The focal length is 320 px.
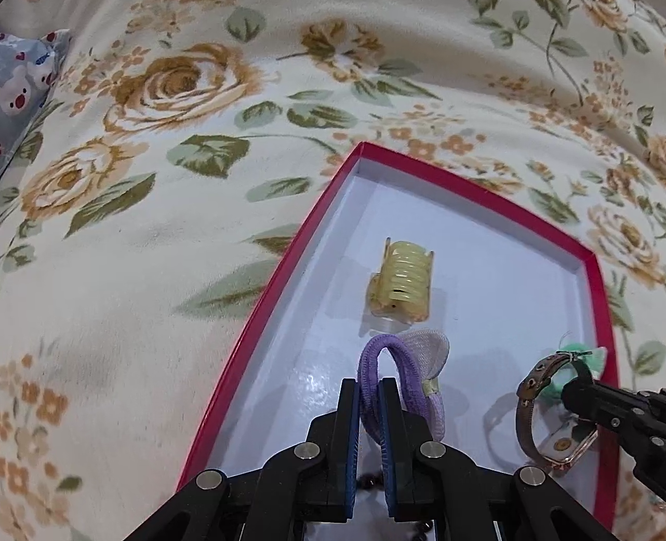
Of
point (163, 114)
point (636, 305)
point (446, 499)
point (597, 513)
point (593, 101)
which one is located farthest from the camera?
point (593, 101)

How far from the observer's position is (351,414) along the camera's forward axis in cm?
9.3

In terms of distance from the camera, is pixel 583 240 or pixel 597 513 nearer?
pixel 597 513

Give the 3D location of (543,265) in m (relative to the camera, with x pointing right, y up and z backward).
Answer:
(0.168, 0.008, -0.218)

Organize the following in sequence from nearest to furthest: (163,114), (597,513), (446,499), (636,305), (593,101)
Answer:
1. (446,499)
2. (597,513)
3. (636,305)
4. (163,114)
5. (593,101)

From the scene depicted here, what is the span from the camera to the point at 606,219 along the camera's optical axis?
0.887 feet

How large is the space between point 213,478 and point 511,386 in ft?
0.539

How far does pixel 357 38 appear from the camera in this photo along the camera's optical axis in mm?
312

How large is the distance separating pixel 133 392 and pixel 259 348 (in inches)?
3.19

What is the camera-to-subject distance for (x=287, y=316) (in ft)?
0.537

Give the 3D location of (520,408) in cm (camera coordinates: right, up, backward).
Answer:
(8.6, -6.2, -12.0)

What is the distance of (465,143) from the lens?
302mm

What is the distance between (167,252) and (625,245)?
0.444 m

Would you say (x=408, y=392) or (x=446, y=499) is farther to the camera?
(x=408, y=392)

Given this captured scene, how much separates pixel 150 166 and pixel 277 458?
278mm

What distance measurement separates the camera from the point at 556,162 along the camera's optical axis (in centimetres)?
31.7

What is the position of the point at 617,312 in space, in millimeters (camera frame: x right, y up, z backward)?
(256, -30, -204)

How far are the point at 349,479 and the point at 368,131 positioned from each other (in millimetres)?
296

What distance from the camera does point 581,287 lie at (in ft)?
0.678

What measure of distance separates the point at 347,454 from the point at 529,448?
0.355 ft

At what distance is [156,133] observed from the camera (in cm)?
27.5

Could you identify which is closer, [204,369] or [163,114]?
[204,369]

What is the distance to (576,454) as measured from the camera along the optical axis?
0.104 m
